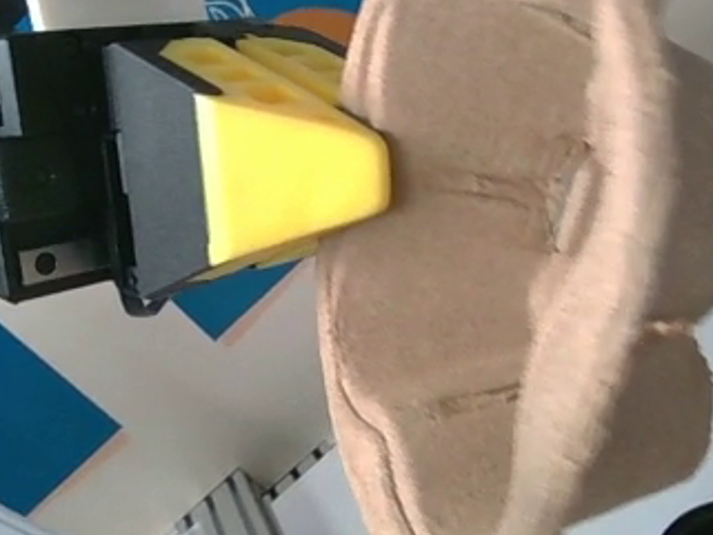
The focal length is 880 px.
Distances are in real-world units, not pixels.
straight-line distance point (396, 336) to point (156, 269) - 0.056 meters
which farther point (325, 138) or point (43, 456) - Point (43, 456)
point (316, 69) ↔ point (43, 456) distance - 0.714 meters
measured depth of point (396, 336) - 0.179 meters
